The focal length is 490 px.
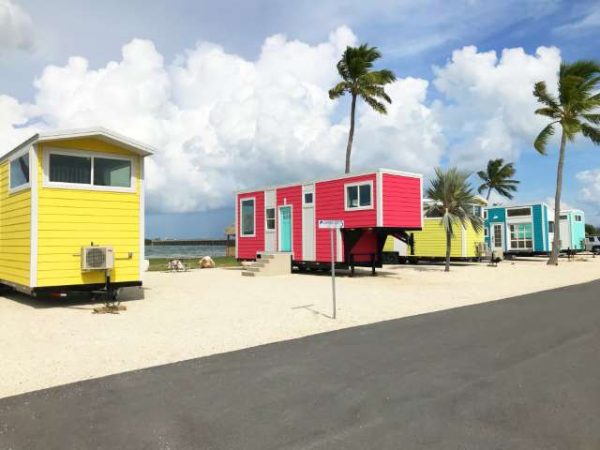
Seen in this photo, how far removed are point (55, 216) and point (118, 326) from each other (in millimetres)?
3609

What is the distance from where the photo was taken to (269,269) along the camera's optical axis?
20250mm

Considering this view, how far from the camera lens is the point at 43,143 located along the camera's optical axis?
35.6 feet

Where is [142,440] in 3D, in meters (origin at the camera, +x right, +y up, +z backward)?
(-1.25, -1.71, -3.86)

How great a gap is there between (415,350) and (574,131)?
26.2 m

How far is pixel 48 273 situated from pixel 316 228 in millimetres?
11399

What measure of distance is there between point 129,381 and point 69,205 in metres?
6.85

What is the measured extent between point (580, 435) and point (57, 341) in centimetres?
700

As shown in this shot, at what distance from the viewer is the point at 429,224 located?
29.2 meters

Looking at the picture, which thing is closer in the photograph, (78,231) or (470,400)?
(470,400)

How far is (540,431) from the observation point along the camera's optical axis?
13.1ft

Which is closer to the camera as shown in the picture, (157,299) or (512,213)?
(157,299)

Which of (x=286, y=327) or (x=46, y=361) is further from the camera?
(x=286, y=327)

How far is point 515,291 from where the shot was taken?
14.4m

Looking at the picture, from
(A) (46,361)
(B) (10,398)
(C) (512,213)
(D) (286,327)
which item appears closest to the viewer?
(B) (10,398)

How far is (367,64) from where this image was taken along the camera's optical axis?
28.7 meters

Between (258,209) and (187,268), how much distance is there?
16.7 feet

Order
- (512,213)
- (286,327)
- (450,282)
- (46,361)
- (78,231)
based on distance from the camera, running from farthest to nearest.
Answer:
1. (512,213)
2. (450,282)
3. (78,231)
4. (286,327)
5. (46,361)

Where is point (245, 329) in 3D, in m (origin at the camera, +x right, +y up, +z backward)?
(-0.95, -1.82, -8.51)

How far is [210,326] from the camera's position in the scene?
8781mm

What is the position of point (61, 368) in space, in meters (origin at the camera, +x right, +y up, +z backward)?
(-2.94, -1.77, -6.00)

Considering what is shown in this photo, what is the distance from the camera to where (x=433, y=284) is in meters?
16.7

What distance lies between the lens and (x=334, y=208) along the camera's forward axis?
19312mm
